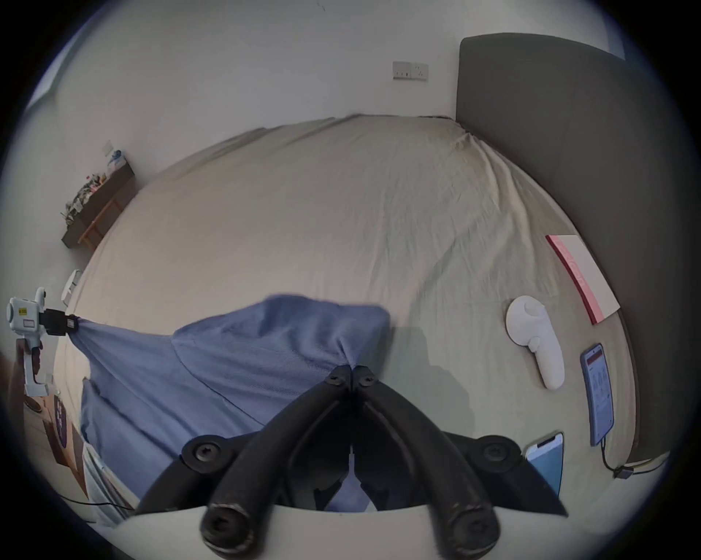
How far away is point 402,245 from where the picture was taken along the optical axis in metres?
0.317

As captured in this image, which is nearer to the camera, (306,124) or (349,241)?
(349,241)

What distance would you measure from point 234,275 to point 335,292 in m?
0.177

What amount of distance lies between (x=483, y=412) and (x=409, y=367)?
108 mm

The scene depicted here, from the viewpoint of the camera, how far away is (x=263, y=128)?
881 millimetres

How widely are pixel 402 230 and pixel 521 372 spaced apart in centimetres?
28.3

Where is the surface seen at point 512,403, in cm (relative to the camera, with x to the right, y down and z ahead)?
(19.5, 14.8, 17.0)

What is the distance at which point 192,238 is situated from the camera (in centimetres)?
39.0

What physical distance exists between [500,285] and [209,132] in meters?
1.504

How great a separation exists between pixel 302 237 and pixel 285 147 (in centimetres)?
53.3

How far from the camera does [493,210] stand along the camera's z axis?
35.5cm

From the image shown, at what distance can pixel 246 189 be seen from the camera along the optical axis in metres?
0.481

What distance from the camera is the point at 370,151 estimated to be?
1.773 feet

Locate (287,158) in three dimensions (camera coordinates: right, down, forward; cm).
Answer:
(-20.3, -39.3, 57.2)

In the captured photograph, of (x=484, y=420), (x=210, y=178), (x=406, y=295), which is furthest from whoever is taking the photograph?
(x=210, y=178)

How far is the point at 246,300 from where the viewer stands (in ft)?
0.927

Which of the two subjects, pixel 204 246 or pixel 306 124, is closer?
pixel 204 246

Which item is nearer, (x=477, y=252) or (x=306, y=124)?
(x=477, y=252)

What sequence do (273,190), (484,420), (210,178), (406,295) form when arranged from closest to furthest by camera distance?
(484,420)
(406,295)
(273,190)
(210,178)

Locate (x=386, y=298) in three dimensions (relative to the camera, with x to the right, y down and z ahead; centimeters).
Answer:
(4.7, 2.3, 26.8)

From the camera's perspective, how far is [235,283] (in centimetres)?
30.3

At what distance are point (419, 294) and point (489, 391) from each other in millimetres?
155

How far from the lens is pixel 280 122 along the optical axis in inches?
34.38
